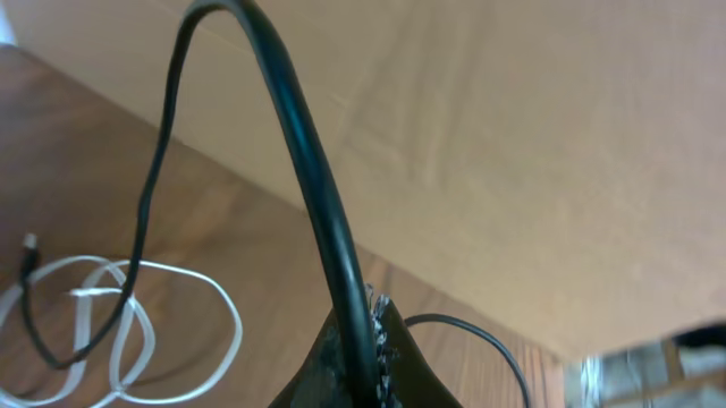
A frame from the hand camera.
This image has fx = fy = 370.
| sensor-to-surface at <543, 176> distance | 310 millimetres. |
| sensor-to-surface at <182, 388> distance | 312 millimetres. |
| sensor-to-surface at <302, 79> distance | 327 millimetres. |
| sensor-to-surface at <619, 75> distance | 240 millimetres. |
| sensor-to-surface at <717, 207> distance | 280 millimetres. |
| sensor-to-surface at <379, 129> distance | 335 millimetres. |
